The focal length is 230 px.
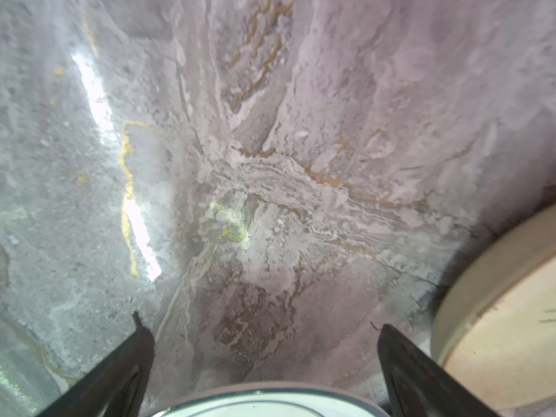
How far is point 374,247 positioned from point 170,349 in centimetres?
12.9

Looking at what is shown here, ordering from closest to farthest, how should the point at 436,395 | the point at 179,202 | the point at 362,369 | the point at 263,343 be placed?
the point at 436,395
the point at 179,202
the point at 263,343
the point at 362,369

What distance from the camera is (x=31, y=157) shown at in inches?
2.99

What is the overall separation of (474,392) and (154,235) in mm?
241

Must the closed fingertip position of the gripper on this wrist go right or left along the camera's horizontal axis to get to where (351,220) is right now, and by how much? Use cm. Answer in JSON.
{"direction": "right", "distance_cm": 4.1}

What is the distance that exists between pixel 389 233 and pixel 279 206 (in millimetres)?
62

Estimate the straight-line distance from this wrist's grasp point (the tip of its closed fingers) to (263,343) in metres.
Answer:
0.064

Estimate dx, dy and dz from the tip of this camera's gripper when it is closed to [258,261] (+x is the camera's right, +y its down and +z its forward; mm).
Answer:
(-4, -25, 22)

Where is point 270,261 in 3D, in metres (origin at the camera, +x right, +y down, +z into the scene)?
(-0.004, 0.025, 0.119)

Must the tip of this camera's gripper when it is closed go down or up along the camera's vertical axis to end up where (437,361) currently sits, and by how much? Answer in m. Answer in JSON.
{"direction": "down", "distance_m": 0.029}

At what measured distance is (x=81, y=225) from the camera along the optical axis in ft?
0.298

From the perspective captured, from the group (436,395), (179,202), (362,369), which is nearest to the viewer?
(436,395)

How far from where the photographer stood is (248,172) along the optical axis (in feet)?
0.308

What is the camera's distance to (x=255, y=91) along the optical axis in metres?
0.080

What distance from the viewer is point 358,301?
0.482 feet

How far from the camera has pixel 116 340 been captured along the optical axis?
0.126 m

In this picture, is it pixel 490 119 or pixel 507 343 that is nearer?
pixel 490 119

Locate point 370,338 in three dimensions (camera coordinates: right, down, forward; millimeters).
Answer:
(65, 85, 170)

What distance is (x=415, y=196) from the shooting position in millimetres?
116

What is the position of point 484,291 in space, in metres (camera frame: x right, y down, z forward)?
(0.095, 0.036, 0.115)

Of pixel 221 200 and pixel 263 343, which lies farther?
pixel 263 343

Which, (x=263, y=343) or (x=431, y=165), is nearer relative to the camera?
(x=431, y=165)

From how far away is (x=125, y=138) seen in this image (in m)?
0.079

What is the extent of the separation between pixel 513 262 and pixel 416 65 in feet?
0.303

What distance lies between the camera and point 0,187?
7.9 centimetres

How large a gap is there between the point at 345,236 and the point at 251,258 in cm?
4.8

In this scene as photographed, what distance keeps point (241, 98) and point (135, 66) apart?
1.34 inches
